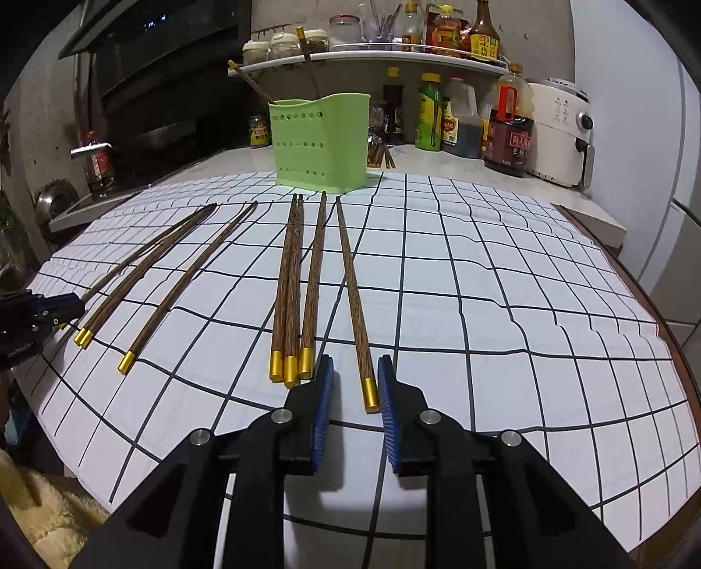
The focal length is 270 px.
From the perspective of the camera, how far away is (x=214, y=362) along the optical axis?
136 millimetres

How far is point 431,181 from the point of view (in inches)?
15.65

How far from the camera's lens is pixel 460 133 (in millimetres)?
595

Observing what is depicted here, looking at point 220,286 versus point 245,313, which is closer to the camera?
point 245,313

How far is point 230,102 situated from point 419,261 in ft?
3.14

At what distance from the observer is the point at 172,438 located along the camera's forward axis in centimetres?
9.8

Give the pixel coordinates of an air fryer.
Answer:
(561, 131)

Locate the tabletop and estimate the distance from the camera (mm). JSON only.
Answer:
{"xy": [526, 307], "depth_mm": 167}

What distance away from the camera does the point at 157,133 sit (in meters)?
0.53

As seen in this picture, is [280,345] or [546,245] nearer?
[280,345]

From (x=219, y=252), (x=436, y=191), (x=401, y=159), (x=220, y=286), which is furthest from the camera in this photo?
(x=401, y=159)

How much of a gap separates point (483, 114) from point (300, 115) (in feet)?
1.88

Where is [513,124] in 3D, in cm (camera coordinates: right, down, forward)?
(36.2, -39.6, 43.8)

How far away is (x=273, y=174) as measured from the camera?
1.439ft

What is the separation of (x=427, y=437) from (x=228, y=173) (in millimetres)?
605

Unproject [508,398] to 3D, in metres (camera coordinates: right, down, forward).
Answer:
(0.079, 0.051, 0.114)

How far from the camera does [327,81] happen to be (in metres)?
0.64

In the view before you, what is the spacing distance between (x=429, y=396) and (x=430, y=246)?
0.480ft

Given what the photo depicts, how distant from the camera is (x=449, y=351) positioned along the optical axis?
0.14m
